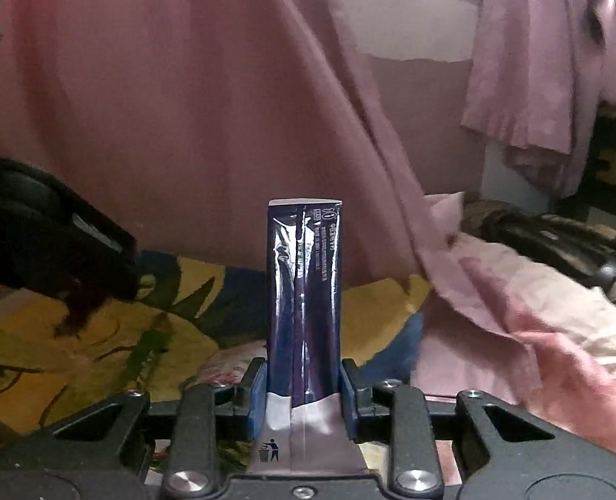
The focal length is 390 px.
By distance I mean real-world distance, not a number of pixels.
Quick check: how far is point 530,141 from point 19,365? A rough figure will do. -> About 66 centimetres.
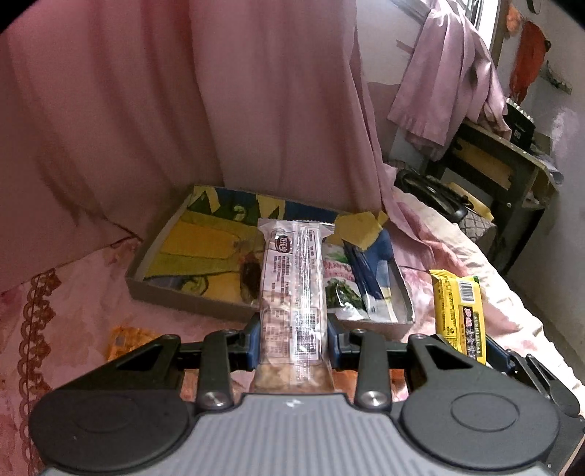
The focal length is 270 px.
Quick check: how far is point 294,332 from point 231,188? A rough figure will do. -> About 40 centimetres.
